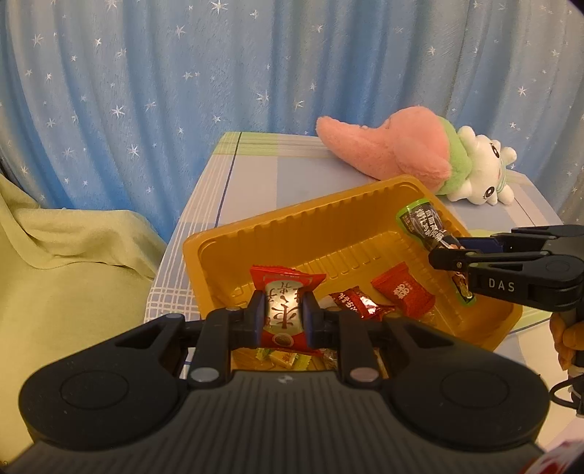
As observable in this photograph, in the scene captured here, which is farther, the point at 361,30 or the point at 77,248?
the point at 77,248

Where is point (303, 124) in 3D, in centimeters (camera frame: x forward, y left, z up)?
(57.3, -4.0, 23.9)

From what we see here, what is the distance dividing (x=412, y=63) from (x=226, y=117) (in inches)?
16.53

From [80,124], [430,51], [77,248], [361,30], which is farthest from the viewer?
[77,248]

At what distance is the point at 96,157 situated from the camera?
0.648m

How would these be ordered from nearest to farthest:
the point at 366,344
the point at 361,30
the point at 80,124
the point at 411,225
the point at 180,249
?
the point at 366,344, the point at 411,225, the point at 180,249, the point at 361,30, the point at 80,124

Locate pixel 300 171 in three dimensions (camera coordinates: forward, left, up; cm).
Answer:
(43.8, -2.4, 9.8)

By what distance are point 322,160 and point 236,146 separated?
0.163 meters

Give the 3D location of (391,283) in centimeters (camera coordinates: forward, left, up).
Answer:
(26.5, -11.0, -5.4)

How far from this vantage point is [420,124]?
1.122 ft

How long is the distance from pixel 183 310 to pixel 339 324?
0.677ft

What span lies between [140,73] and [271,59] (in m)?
0.292

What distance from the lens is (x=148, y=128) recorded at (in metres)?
0.572

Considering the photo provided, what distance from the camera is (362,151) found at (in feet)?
1.290

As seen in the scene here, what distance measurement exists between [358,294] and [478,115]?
0.643 meters

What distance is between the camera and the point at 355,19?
1.386ft

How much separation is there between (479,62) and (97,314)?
1.143 m

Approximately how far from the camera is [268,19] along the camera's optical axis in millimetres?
396

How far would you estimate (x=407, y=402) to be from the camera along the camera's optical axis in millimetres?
47

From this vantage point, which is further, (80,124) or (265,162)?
(80,124)

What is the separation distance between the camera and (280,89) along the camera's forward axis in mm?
516

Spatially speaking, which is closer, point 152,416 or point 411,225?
point 152,416

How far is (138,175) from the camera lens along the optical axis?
643mm
